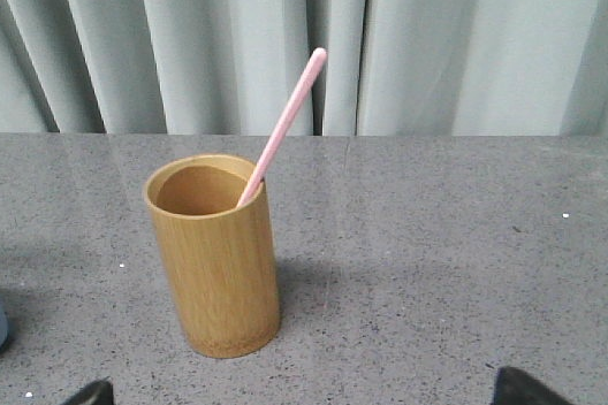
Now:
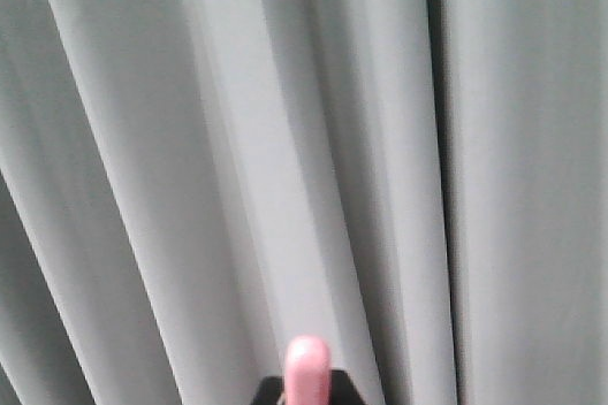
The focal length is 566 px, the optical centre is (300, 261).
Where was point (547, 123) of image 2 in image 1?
out of view
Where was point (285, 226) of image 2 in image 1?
out of view
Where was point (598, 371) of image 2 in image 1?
[467, 37]
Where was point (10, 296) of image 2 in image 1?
out of view
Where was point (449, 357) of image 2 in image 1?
[361, 2]
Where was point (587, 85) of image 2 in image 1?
out of view
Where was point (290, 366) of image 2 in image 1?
moved
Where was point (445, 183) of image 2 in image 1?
out of view
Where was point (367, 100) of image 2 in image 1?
out of view
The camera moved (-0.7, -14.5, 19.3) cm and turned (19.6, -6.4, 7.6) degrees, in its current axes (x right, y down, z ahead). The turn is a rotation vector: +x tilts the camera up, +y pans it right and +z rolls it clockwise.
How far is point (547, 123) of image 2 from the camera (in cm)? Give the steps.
In image 1: out of view, so can't triangulate
Estimated depth ≈ 38.9 cm
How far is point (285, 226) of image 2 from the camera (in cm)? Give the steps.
In image 1: out of view, so can't triangulate
Estimated depth ≈ 43.8 cm
